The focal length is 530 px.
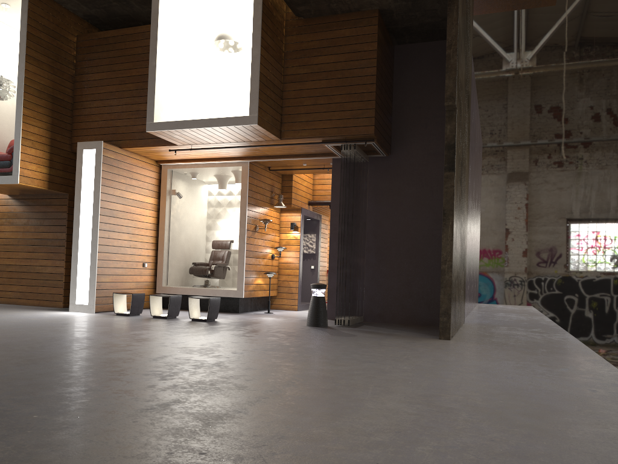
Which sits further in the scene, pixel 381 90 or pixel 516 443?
pixel 381 90

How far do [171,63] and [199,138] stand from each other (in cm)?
138

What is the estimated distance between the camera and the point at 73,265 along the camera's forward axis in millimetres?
9682

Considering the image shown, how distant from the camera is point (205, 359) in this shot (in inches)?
197

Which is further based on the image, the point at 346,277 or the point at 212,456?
the point at 346,277

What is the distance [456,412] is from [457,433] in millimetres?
463

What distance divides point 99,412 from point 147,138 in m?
7.67

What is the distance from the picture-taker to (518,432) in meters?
2.98

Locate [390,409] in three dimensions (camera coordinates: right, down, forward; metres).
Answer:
(0.52, 0.95, 3.39)

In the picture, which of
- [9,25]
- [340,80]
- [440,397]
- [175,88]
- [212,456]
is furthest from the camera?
[9,25]

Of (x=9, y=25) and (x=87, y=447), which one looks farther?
(x=9, y=25)

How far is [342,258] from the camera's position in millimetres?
8835

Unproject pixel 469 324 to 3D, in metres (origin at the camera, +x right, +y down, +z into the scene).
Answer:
(3.04, 1.24, 10.15)

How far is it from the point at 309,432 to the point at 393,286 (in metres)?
6.99

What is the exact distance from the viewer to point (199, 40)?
9.93 m

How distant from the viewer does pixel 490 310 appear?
14896mm

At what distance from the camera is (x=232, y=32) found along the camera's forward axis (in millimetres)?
8916

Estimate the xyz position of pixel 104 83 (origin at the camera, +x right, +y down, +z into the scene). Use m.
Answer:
(-3.91, -3.35, 10.22)

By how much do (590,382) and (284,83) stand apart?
6576 mm

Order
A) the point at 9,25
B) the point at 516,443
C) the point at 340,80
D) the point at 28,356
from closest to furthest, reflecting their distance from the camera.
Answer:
the point at 516,443, the point at 28,356, the point at 340,80, the point at 9,25

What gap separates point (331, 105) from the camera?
8.67m

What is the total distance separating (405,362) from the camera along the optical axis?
526cm

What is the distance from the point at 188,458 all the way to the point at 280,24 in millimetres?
8042
